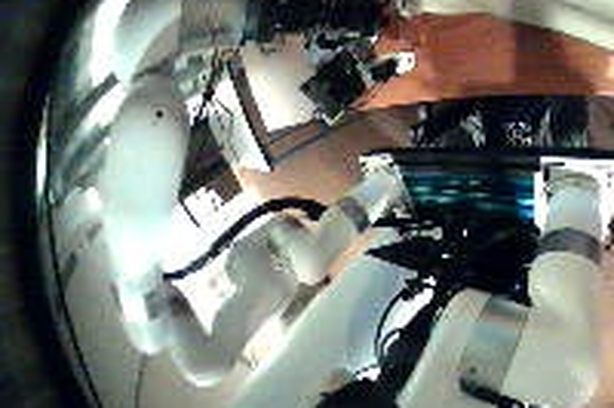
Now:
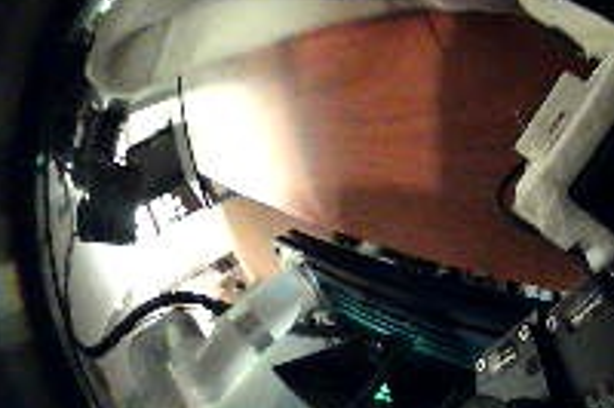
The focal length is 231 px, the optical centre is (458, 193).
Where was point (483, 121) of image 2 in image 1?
[518, 32]
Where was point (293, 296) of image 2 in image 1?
[382, 190]
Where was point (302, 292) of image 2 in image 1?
[388, 187]
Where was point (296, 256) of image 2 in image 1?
[385, 159]
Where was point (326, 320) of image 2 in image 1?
[403, 214]
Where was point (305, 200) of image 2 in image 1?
[427, 86]
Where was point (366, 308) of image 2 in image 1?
[443, 181]
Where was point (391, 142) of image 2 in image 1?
[484, 44]
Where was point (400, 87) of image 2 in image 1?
[488, 24]
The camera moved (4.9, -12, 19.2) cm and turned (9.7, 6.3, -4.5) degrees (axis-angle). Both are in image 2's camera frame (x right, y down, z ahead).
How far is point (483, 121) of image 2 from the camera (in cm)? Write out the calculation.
Same point in image 1: (518, 32)
Lens distortion: too large to triangulate
Depth ≈ 8.8 cm
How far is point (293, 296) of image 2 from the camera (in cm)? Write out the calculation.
Same point in image 1: (382, 190)
Lens distortion: too large to triangulate
Depth ≈ 33.3 cm
